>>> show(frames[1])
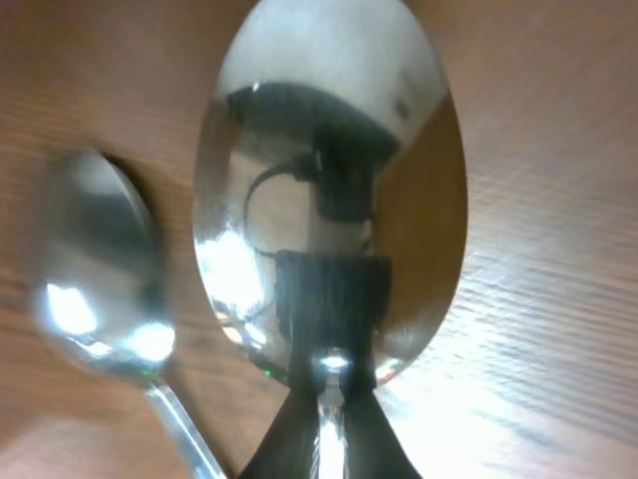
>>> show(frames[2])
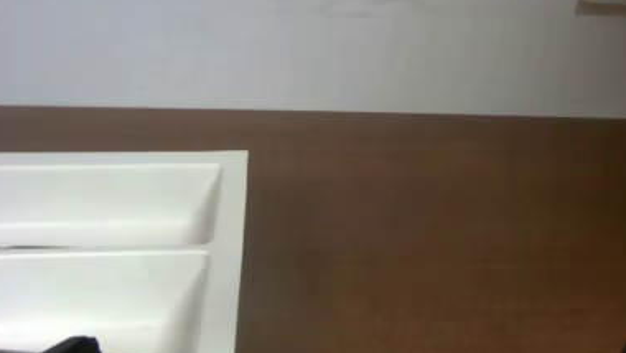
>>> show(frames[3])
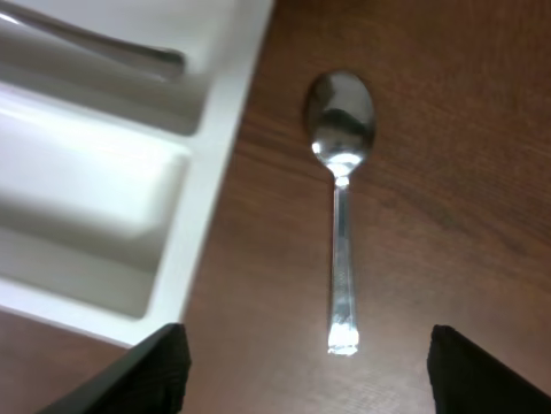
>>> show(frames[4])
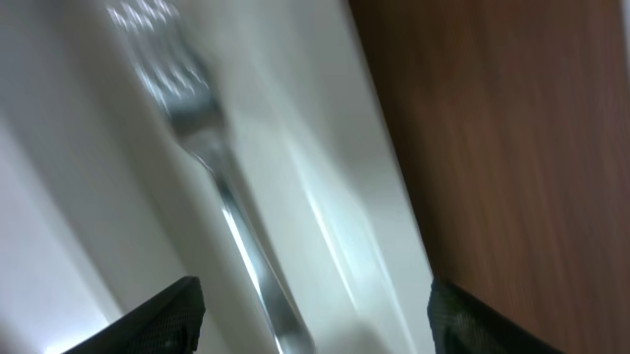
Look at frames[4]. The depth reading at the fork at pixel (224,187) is 15.7 cm.
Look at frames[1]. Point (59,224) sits 12.7 cm from the camera.
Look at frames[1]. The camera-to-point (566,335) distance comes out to 12.1 cm.
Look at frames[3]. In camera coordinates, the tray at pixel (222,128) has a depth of 19.6 cm.
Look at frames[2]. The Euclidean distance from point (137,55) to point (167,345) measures 37.1 cm.
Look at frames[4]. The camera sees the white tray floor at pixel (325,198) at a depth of 16.5 cm.
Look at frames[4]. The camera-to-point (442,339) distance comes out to 8.5 cm.
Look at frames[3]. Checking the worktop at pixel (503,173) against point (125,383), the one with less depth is point (125,383).
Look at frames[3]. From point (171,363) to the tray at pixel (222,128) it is 13.4 cm.
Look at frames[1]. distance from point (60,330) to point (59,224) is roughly 4.0 cm
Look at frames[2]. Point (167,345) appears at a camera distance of 32.1 cm.
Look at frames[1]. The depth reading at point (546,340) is 12.3 cm.
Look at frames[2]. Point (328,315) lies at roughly 34.4 cm from the camera.
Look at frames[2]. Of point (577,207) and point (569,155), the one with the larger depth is point (569,155).
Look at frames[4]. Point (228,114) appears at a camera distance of 15.4 cm.
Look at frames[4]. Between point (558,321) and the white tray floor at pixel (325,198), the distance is 20.8 cm.
